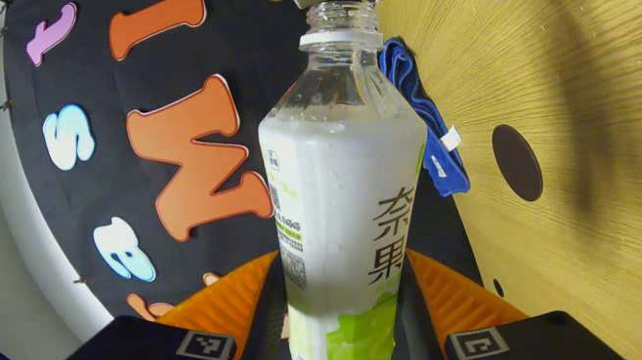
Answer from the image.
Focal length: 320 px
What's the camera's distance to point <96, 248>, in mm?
846 millimeters
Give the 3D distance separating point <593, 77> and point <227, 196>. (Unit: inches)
27 inches
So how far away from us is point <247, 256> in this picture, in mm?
727 millimeters
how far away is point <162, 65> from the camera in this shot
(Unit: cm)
66 centimeters
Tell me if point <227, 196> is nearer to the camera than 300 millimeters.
No
